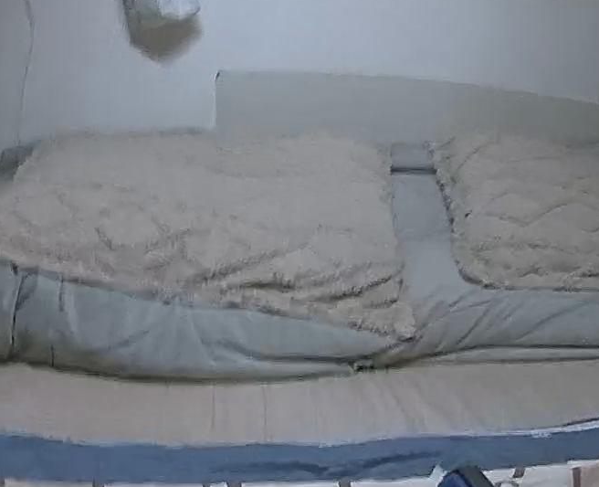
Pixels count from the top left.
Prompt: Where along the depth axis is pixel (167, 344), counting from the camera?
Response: Approx. 75.5 centimeters.

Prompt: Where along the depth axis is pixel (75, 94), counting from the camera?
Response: Approx. 110.4 centimeters.

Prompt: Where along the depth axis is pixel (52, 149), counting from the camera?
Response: Approx. 97.3 centimeters.

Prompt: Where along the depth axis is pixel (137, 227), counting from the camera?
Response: Approx. 80.7 centimeters.

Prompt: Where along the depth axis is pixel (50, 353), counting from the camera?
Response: Approx. 72.7 centimeters.

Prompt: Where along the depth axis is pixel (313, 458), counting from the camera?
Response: Approx. 55.9 centimeters.

